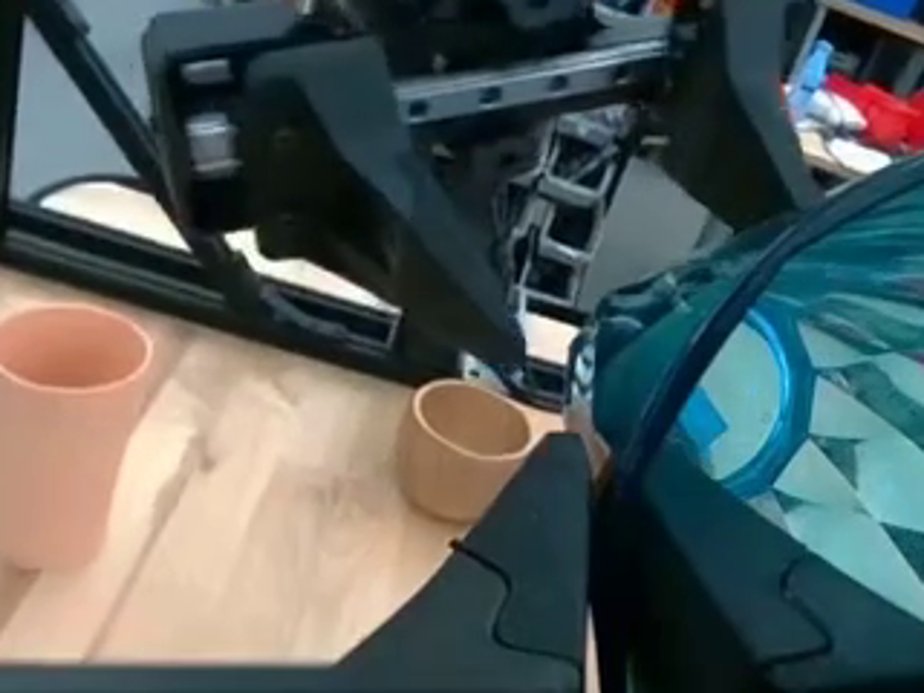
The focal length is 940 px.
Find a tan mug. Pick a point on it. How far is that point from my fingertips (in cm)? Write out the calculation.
Where the fingertips would meet: at (596, 470), depth ≈ 10.9 cm
Tan mug: at (466, 446), depth ≈ 65.6 cm
Forward = object depth − fingertip depth = 65.6 − 10.9 = 54.7 cm
Right of the fingertips ≈ -3.8 cm
Down from the fingertips ≈ 7.6 cm
Total distance = √(forward² + right² + down²) = √(54.7² + (-3.8)² + 7.6²) = 55.4 cm
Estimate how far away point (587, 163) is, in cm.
232.2
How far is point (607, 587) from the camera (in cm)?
9.2
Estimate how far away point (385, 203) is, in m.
0.196
